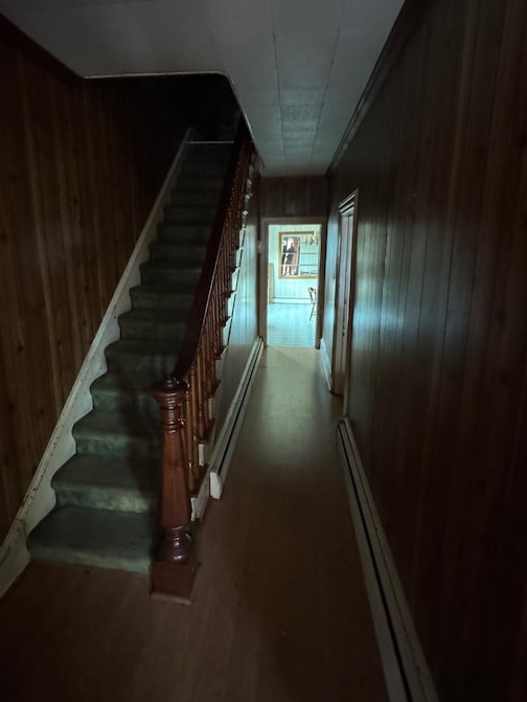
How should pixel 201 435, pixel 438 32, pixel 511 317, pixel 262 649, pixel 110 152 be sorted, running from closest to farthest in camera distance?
pixel 511 317 → pixel 438 32 → pixel 262 649 → pixel 201 435 → pixel 110 152

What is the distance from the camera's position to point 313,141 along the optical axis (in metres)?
3.13

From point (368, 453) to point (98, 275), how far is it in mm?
2064

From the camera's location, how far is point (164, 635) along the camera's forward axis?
5.20 ft

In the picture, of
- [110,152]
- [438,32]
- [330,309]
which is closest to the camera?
[438,32]

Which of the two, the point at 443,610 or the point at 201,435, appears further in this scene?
the point at 201,435

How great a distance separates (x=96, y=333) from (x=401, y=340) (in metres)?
1.89

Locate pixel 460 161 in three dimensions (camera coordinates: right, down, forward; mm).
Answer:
(572, -560, 1048)

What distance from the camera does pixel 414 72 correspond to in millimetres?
1402

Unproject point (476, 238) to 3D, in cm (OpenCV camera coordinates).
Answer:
(56, -31, 97)

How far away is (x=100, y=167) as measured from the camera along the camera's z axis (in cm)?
227

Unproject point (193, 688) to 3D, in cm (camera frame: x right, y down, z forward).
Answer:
(-26, 119, 142)

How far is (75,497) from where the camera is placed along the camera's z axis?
6.66 feet

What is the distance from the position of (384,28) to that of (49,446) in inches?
101

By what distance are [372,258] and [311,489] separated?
1.52 metres

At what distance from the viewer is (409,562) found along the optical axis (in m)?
1.53

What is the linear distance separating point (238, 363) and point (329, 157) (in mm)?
2402

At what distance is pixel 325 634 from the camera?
161 centimetres

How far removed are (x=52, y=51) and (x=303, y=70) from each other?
1.27 m

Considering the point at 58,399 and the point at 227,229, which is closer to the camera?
the point at 58,399

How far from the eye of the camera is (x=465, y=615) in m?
1.09

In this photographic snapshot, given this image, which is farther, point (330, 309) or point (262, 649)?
point (330, 309)

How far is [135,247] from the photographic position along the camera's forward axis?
2852 millimetres
